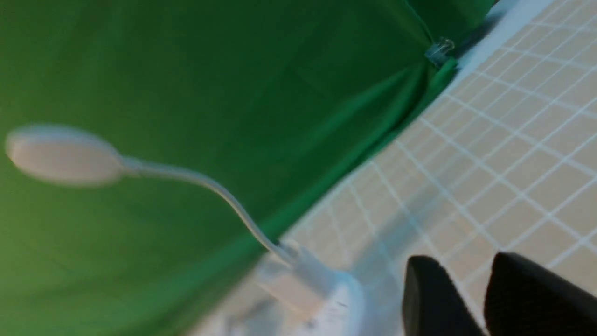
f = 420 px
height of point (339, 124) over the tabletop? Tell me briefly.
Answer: Point (339, 124) is 7.4 centimeters above the tabletop.
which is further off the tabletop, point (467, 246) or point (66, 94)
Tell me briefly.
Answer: The one that's higher is point (66, 94).
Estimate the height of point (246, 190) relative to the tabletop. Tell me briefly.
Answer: Measured up from the tabletop, point (246, 190) is at 10.3 centimeters.
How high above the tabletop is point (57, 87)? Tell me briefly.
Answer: Measured up from the tabletop, point (57, 87) is at 39.8 centimeters.
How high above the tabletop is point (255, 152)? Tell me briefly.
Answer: Point (255, 152) is 13.5 centimeters above the tabletop.
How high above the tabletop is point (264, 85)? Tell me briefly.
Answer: Relative to the tabletop, the height of point (264, 85) is 19.8 centimeters.
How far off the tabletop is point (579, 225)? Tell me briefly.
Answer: Measured up from the tabletop, point (579, 225) is at 0.0 centimeters.
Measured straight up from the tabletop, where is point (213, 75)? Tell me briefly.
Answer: Measured up from the tabletop, point (213, 75) is at 26.0 centimeters.
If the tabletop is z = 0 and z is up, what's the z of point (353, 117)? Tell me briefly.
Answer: Measured up from the tabletop, point (353, 117) is at 6.5 centimeters.
